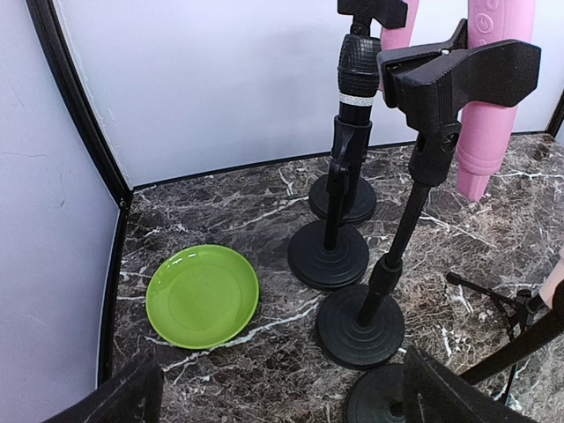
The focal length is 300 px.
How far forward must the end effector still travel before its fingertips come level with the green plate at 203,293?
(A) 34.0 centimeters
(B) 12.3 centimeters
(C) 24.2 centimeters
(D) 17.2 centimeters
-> (C) 24.2 centimeters
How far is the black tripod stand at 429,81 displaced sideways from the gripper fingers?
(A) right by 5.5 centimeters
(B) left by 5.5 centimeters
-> (A) right by 5.5 centimeters
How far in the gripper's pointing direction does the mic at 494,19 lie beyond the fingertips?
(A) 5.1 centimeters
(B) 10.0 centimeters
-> (A) 5.1 centimeters
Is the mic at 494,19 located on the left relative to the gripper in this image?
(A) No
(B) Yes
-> (A) No
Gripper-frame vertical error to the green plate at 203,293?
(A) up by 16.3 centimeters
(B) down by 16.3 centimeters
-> (B) down by 16.3 centimeters
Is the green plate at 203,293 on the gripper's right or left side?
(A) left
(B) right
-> (A) left
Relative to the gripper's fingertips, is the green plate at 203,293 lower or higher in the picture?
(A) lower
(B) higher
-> (B) higher
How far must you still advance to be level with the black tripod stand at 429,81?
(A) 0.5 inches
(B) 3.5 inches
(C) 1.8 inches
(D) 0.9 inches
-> (C) 1.8 inches
